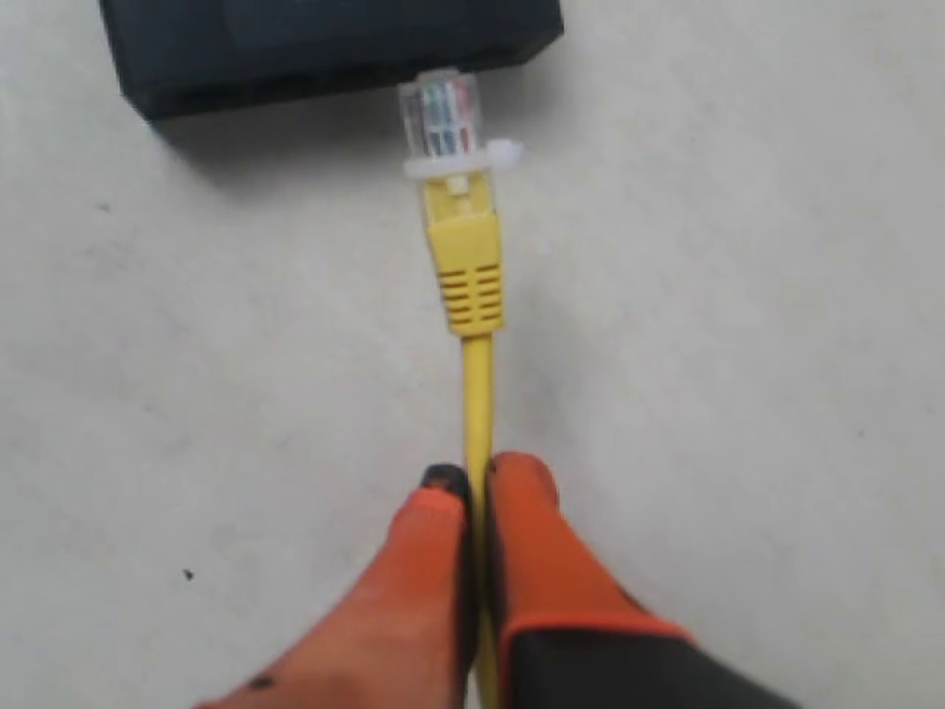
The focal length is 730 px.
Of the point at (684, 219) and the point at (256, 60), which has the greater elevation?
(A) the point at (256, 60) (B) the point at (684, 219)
A
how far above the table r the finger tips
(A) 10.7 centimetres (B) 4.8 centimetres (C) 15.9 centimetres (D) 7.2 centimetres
B
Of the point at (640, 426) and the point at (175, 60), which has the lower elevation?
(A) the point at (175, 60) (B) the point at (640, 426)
B
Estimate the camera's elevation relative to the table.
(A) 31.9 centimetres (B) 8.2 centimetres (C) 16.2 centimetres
C
